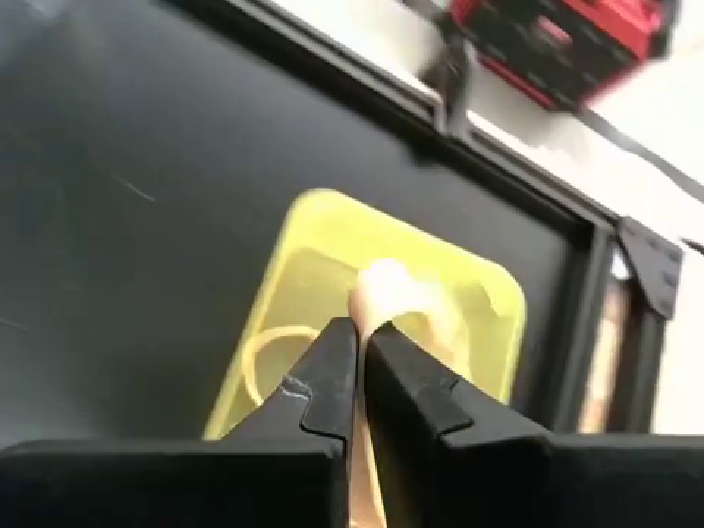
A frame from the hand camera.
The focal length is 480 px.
> Which has more distance from the camera: the spot at [512, 99] or the spot at [358, 229]?
Of the spot at [358, 229] and the spot at [512, 99], the one with the larger depth is the spot at [512, 99].
> Depth order question: does the spot at [15, 427] come after the spot at [587, 229] going away from the camera? (Y/N)
N
> Which of the two, the spot at [653, 189] or the spot at [628, 241], is further from the camera?
Of the spot at [653, 189] and the spot at [628, 241], the camera is farther from the spot at [653, 189].
